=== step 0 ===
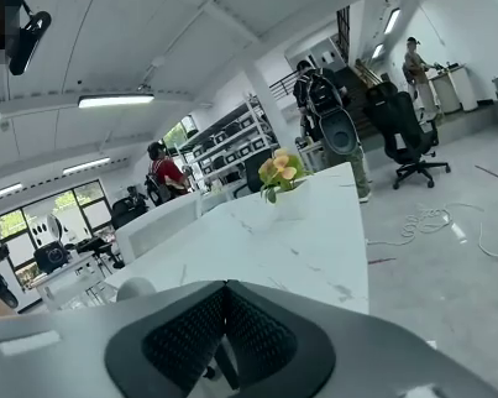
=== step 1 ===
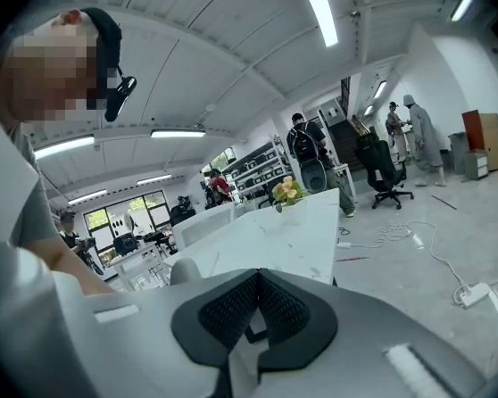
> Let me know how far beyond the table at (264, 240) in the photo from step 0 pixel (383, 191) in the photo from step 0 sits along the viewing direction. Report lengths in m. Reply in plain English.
Taking the table at (264, 240) in the photo from step 0 as the reference, pixel (383, 191) in the photo from step 0 is farther away by 1.68 m.
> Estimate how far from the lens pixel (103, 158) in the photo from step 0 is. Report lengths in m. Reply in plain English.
From where the picture was taken, pixel (103, 158) in the photo from step 0 is about 3.80 m away.
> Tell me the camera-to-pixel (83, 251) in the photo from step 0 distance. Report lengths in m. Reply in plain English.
The depth of pixel (83, 251) in the photo from step 0 is 1.90 m.
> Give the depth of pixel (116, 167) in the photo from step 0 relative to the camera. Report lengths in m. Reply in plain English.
The estimated depth of pixel (116, 167) in the photo from step 0 from the camera is 4.60 m.
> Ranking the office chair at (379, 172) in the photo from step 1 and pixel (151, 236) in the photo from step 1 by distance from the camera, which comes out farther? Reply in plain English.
In terms of distance to the camera, between the office chair at (379, 172) in the photo from step 1 and pixel (151, 236) in the photo from step 1 the larger belongs to pixel (151, 236) in the photo from step 1.
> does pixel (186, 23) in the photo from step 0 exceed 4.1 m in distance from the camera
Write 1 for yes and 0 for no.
0
